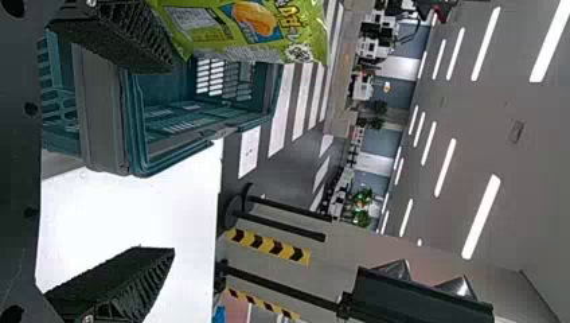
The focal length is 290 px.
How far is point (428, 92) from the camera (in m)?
9.992
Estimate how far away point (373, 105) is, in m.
13.975
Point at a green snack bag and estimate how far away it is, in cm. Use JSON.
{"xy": [262, 30], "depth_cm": 33.9}
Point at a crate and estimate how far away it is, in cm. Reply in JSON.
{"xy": [153, 117], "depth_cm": 35.4}
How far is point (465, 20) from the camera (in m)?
7.106
